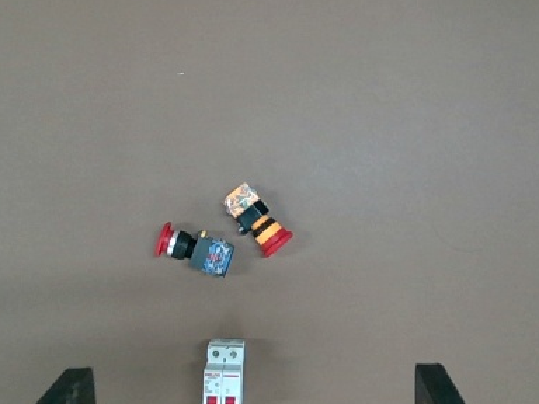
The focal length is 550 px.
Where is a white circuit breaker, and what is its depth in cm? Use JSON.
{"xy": [223, 372], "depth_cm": 52.1}
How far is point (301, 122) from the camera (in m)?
0.599
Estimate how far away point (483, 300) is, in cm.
59.3
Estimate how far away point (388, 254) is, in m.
0.593
